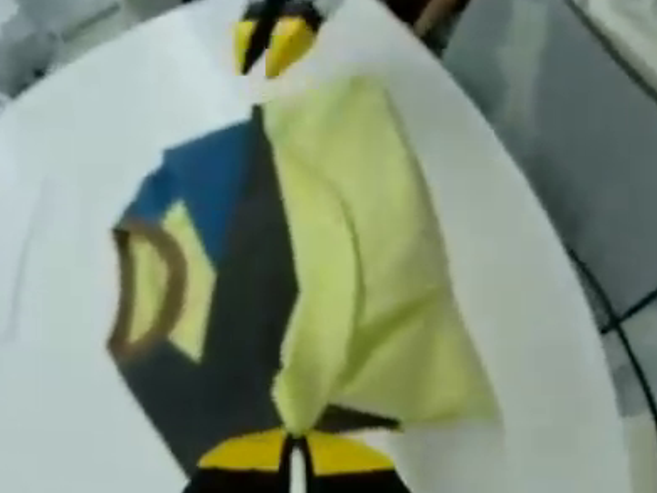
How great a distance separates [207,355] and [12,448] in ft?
0.850

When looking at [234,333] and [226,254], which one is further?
[226,254]

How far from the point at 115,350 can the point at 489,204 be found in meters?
0.333

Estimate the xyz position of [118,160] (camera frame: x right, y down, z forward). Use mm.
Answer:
(-256, -113, 380)

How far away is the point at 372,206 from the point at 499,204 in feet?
0.373

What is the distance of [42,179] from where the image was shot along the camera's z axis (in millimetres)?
400

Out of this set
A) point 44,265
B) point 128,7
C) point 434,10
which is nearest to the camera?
point 44,265

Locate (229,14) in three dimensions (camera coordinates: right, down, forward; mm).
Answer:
(-173, -447, 557)

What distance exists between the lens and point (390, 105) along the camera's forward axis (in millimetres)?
358

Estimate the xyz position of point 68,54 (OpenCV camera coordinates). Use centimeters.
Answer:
(-237.1, -192.2, 235.3)

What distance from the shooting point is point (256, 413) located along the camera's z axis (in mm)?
215

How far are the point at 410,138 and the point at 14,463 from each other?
0.519 m

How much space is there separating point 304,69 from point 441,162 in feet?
0.717

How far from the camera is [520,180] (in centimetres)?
29.3

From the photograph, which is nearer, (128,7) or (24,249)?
(24,249)

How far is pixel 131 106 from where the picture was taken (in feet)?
1.446

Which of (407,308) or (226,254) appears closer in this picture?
(407,308)

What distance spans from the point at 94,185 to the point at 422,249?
1.232ft

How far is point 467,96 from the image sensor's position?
1.240 ft

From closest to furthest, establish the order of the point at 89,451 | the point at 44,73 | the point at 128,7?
the point at 89,451, the point at 128,7, the point at 44,73

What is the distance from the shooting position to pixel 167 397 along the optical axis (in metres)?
0.226

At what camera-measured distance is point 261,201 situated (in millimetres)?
301

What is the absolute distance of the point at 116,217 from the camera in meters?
0.332
